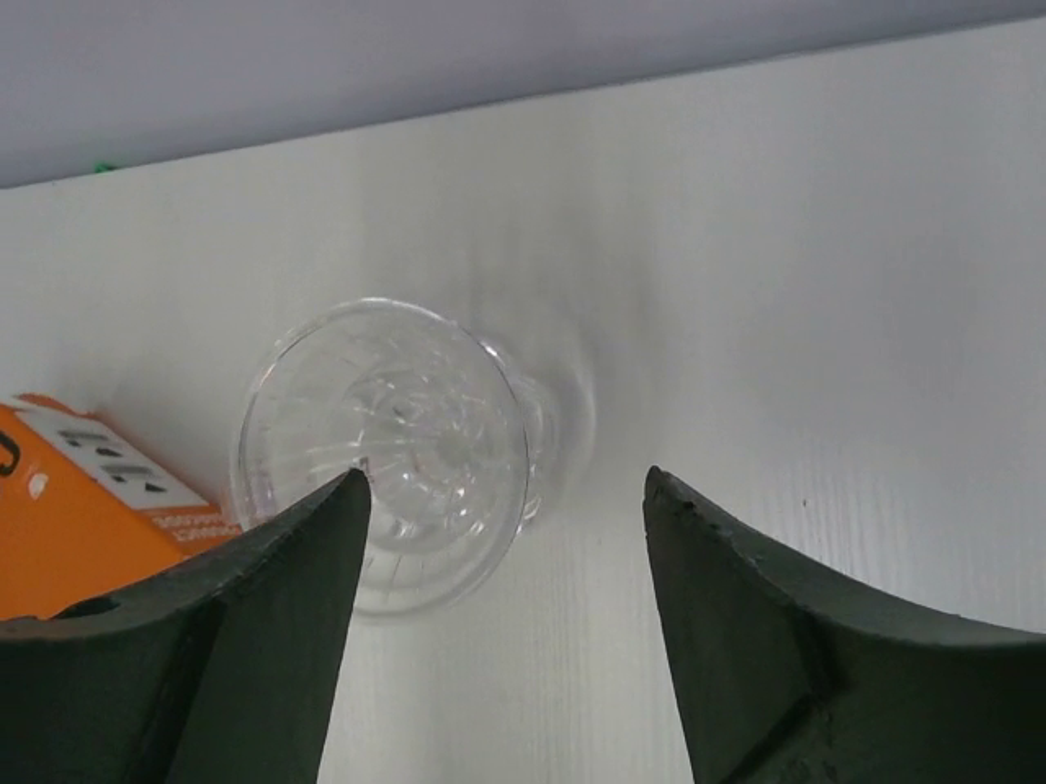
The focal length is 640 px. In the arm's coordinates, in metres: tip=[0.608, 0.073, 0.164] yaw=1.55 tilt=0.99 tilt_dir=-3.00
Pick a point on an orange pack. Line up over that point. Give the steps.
Orange pack: at (95, 518)
Where the gripper would land: (584, 473)
Gap right in the picture ≈ -0.195 m
Gap up in the picture ≈ -0.020 m
Picture right, in the arm's axes = (cos(yaw), sin(yaw)) = (cos(1.55), sin(1.55)) = (0.021, 1.000)
Picture up, in the arm's axes = (-sin(yaw), cos(yaw)) = (-1.000, 0.021)
Move = gap right · picture right + gap up · picture up = -0.195 · (0.021, 1.000) + (-0.020) · (-1.000, 0.021) = (0.016, -0.195) m
New position = tip + move = (0.608, 0.073) + (0.016, -0.195) = (0.624, -0.122) m
Distance to move = √(0.016² + (-0.195)²) = 0.196 m
Lined up to begin with (within 0.02 m)? 0.196 ≥ 0.02, so no
